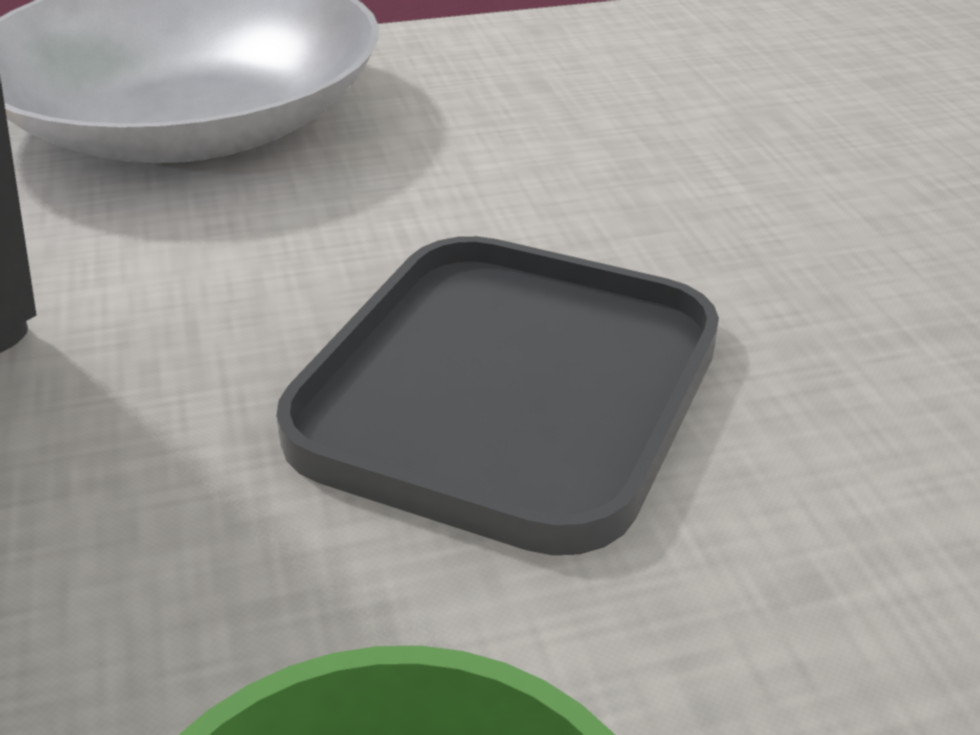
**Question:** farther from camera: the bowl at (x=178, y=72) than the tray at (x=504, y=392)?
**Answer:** yes

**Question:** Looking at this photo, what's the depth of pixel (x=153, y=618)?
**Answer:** 28.2 cm

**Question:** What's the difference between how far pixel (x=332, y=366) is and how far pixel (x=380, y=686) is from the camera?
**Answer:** 20.0 cm

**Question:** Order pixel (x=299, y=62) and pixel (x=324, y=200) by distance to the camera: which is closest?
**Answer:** pixel (x=324, y=200)

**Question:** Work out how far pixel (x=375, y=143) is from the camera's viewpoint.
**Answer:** 48.8 cm

